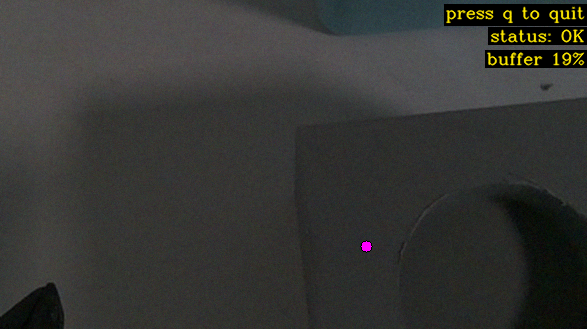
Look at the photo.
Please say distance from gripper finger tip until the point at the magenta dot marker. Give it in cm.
5.1 cm
